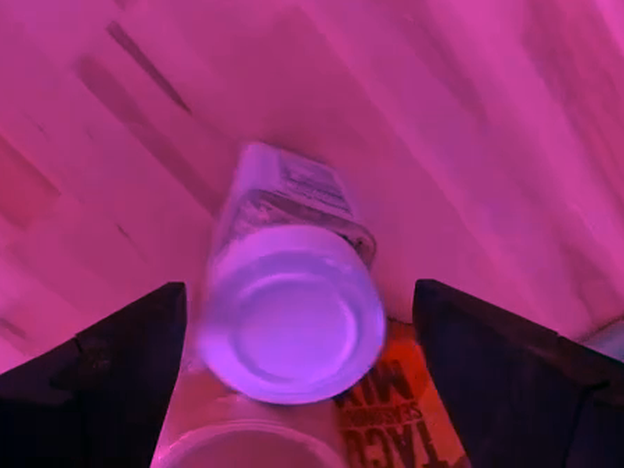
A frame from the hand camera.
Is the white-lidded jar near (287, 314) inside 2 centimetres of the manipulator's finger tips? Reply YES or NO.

YES

